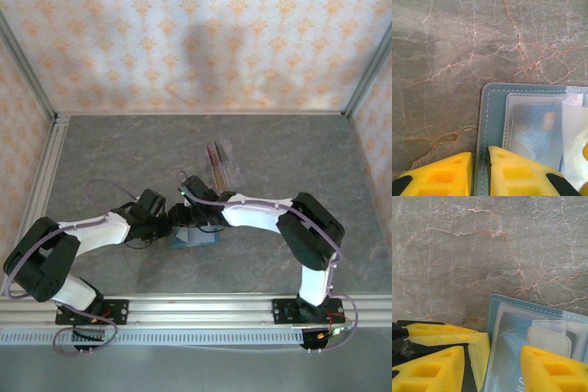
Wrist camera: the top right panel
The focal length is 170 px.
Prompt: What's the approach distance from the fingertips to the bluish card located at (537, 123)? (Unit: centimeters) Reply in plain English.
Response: Along the tool axis, the bluish card located at (537, 123) sits beyond the tool tip by 1.8 centimeters.

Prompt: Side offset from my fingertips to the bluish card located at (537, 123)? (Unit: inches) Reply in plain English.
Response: The left/right gap between the gripper fingers and the bluish card located at (537, 123) measures 1.4 inches to the right.

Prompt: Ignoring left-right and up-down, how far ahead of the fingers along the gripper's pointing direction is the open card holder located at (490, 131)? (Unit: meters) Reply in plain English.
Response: The forward offset of the open card holder located at (490, 131) from the gripper's fingertips along the tool axis is 0.007 meters.

